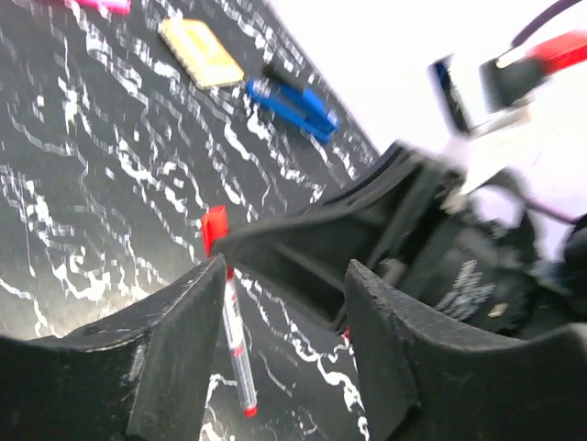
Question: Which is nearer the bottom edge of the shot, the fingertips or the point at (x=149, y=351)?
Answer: the point at (x=149, y=351)

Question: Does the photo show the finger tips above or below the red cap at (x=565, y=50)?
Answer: below

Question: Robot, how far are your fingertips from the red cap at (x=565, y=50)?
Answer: 144 mm

